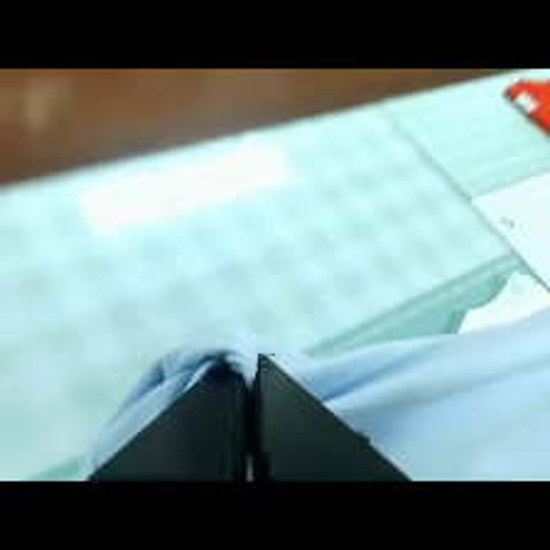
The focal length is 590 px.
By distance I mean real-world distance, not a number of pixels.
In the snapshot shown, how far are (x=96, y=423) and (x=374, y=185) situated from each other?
0.552 meters

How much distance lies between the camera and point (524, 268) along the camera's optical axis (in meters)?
0.914

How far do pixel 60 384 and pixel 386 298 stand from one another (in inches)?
17.05

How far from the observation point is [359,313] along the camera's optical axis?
30.47 inches

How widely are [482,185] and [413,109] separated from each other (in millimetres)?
186

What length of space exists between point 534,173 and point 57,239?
82.3 cm

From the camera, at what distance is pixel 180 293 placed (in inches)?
27.98

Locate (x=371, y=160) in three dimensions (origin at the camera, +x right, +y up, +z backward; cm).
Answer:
(18.5, 19.8, -94.2)

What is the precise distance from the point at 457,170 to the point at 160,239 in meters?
0.539

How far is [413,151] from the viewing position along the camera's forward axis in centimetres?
98.7

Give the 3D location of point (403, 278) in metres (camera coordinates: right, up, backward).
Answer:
(0.207, 0.008, -0.829)

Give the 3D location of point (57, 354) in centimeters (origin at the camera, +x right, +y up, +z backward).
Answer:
(-21.1, -7.5, -62.6)

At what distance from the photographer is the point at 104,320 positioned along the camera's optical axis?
66.4 cm

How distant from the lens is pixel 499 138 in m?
1.076

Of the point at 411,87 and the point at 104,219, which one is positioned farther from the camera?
the point at 411,87

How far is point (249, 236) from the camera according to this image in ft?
2.584

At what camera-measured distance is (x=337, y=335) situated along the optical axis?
2.447 feet

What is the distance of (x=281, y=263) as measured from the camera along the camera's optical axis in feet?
2.553

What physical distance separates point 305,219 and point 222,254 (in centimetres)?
14.5

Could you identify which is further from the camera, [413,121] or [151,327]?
[413,121]

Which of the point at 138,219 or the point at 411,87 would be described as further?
the point at 411,87
